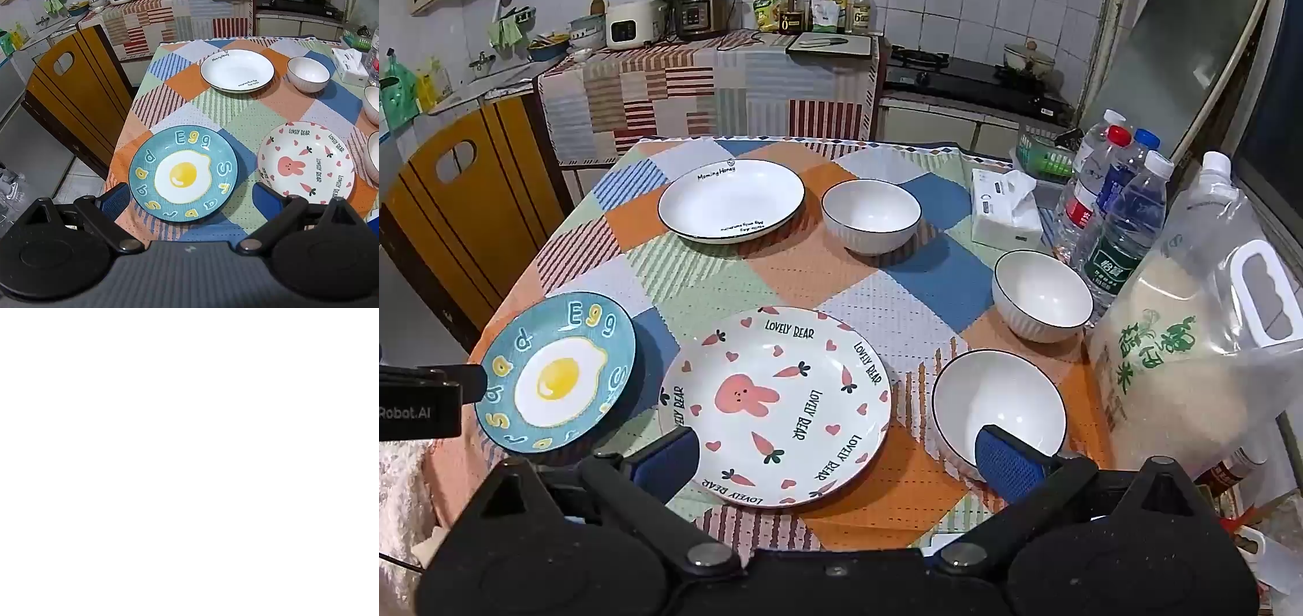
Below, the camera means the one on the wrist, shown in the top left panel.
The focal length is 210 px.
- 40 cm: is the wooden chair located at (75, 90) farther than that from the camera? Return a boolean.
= true
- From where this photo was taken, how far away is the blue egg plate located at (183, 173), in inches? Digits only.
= 15.1
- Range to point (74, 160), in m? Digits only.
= 1.424
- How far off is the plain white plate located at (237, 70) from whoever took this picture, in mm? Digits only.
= 533
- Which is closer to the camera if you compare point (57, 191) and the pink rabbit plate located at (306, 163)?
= pink rabbit plate located at (306, 163)
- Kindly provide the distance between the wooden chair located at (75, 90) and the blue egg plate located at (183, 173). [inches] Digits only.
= 17.0
